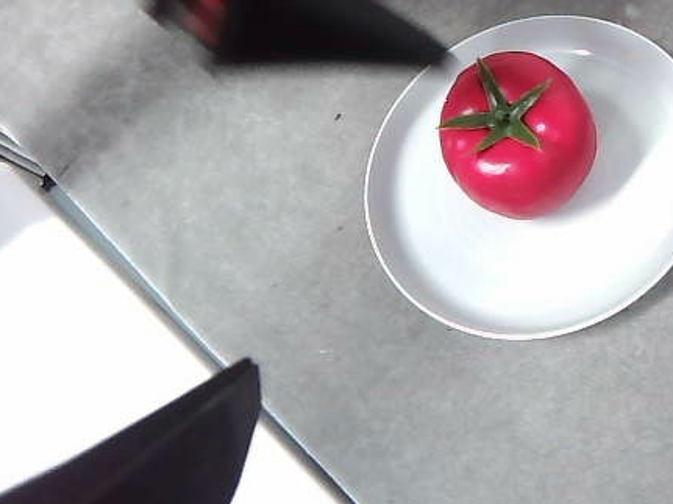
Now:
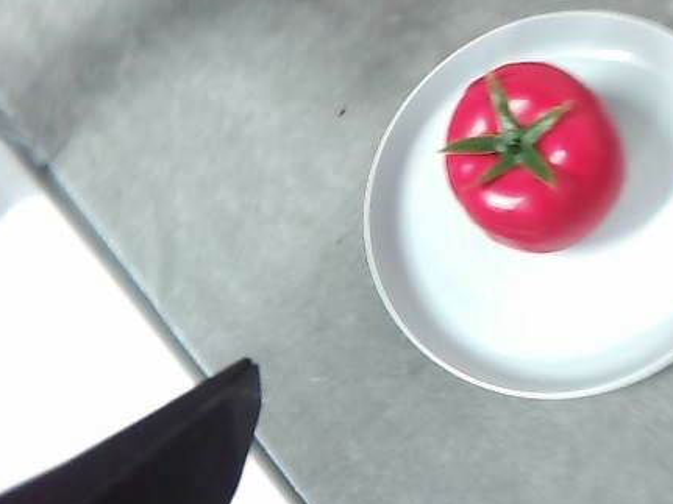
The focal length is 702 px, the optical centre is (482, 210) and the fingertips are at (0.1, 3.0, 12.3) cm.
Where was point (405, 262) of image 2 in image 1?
[402, 238]
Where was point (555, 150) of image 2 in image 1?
[539, 123]
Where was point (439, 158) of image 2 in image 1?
[435, 136]
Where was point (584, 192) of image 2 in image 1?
[564, 161]
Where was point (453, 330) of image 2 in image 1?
[449, 292]
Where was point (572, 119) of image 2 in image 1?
[552, 95]
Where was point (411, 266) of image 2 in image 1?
[408, 241]
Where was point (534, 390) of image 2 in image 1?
[523, 333]
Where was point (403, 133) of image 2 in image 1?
[397, 126]
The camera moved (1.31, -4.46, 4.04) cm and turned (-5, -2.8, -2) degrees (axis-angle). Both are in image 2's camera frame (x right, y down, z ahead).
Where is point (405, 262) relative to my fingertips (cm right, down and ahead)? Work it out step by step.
Match in image 1: (402, 238)
Lens distortion: small
With the camera's turn undone = (402, 238) rotated by (5, 2.8, 2) degrees = (437, 175)
Disparity in y = 175 - 262 = -87 px
Pixels from centre = 175 - 210 = -35 px
Depth = (focal length * move down - pixels from centre * move ahead) / disparity = (702 * (-4.46) - (-35) * 4.04) / (-87) = (-3130.92 - (-141.4)) / (-87) = -2989.52 / (-87) = 34.4 cm
Right of the camera = (x - centre x) * depth / focal length = (405 - 482) * 34.4 / 702 = -3.8 cm
Down from the camera = (y - centre y) * depth / focal length = (262 - 210) * 34.4 / 702 = 2.5 cm
From the fingertips = (right, down, depth) - fingertips = (-3.8, 2.5, 34.4) - (0.1, 3.0, 12.3) = (-3.9, -0.5, 22.1) cm
Would the fingertips close on that exact spot? no
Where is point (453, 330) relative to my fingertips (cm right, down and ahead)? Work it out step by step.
Match in image 1: (449, 292)
Lens distortion: small
With the camera's turn undone = (449, 292) rotated by (5, 2.8, 2) degrees = (482, 230)
Disparity in y = 230 - 330 = -100 px
Pixels from centre = 230 - 210 = 20 px
Depth = (focal length * move down - pixels from centre * move ahead) / disparity = (702 * (-4.46) - 20 * 4.04) / (-100) = (-3130.92 - 80.8) / (-100) = -3211.72 / (-100) = 32.1 cm
Right of the camera = (x - centre x) * depth / focal length = (453 - 482) * 32.1 / 702 = -1.3 cm
Down from the camera = (y - centre y) * depth / focal length = (330 - 210) * 32.1 / 702 = 5.5 cm
From the fingertips = (right, down, depth) - fingertips = (-1.3, 5.5, 32.1) - (0.1, 3.0, 12.3) = (-1.4, 2.5, 19.8) cm
Would the fingertips close on that exact spot? no
